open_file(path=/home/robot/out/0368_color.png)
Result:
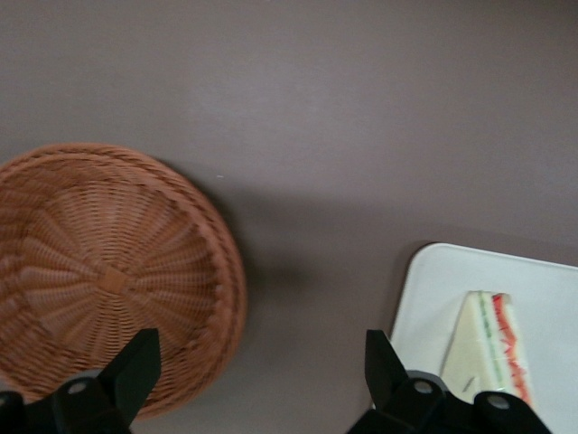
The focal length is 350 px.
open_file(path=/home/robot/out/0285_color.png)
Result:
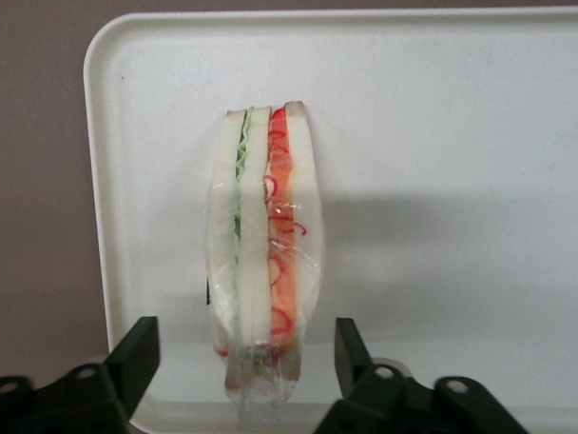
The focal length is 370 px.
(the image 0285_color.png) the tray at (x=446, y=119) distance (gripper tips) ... 6.5 in
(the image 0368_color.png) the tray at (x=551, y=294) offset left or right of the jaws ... right: 12.6 in
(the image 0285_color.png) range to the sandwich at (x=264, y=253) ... 6.3 in
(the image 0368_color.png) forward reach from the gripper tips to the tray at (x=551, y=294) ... 9.2 in
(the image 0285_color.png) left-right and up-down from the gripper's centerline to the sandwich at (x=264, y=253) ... right: 0.3 in, then up: 1.3 in
